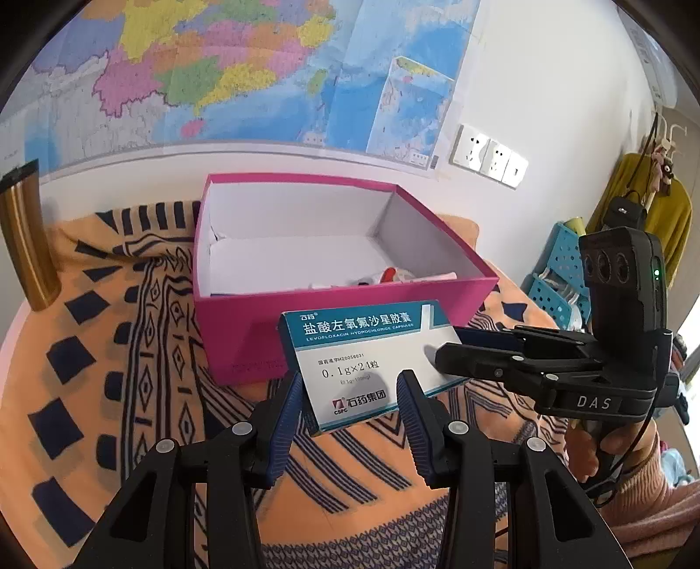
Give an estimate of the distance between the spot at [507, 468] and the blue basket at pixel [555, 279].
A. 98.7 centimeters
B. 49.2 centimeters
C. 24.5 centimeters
A
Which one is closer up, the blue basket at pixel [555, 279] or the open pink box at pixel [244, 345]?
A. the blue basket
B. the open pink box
B
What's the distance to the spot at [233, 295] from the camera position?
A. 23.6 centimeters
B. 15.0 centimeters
B
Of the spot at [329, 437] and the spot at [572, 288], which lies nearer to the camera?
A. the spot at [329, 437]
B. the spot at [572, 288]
A
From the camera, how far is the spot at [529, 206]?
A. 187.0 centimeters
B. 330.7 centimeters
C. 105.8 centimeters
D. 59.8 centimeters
D
